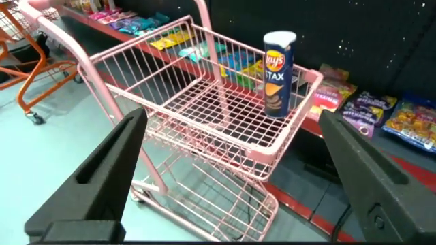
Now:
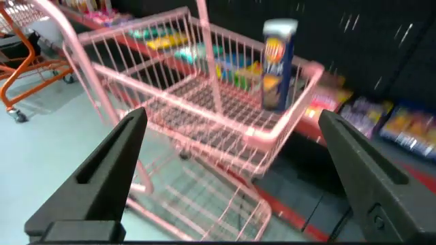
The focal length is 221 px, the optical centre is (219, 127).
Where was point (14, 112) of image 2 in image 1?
[32, 115]
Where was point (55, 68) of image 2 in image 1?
[65, 69]
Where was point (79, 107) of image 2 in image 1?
[91, 107]
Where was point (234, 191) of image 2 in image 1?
[242, 186]
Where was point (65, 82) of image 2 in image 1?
[75, 82]
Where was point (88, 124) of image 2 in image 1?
[100, 124]
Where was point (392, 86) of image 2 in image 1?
[396, 79]
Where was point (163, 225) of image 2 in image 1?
[177, 219]
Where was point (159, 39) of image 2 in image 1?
[162, 39]
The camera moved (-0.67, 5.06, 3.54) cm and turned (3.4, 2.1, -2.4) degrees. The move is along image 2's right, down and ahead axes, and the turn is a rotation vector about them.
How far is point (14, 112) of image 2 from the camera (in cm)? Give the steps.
Same point in image 1: (32, 115)
Lens distortion: small
Corrected for the turn = (32, 115) rotated by (-3.4, -2.1, 2.4) degrees = (19, 120)
Parallax in y = 120 - 112 = 8 px, too small to triangulate
Depth: about 151.8 cm
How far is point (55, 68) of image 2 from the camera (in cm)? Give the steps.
Same point in image 1: (65, 69)
Lens distortion: small
Corrected for the turn = (65, 69) rotated by (-3.4, -2.1, 2.4) degrees = (57, 75)
Parallax in y = 75 - 68 = 7 px, too small to triangulate
Depth: about 195.6 cm
